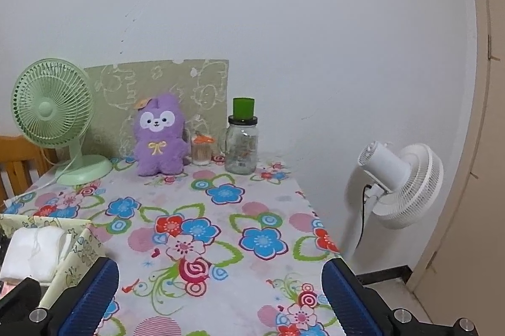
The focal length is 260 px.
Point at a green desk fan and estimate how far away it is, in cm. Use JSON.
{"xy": [53, 107], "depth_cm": 46.4}
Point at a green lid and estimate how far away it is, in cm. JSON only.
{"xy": [243, 105], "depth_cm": 58.8}
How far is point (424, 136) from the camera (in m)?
0.776
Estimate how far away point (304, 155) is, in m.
0.798
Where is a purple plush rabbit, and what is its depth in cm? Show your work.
Pixel: (161, 149)
Edges: (135, 135), (183, 133)
Apparent size = sqrt((183 - 135)^2 + (135 - 133)^2) = 48 px
Real size: about 12.5 cm
Distance from the camera = focal length * real size / apparent size = 260 * 12.5 / 48 = 67.7 cm
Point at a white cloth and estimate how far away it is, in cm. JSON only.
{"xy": [34, 252], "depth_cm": 22.6}
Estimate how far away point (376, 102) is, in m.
0.720
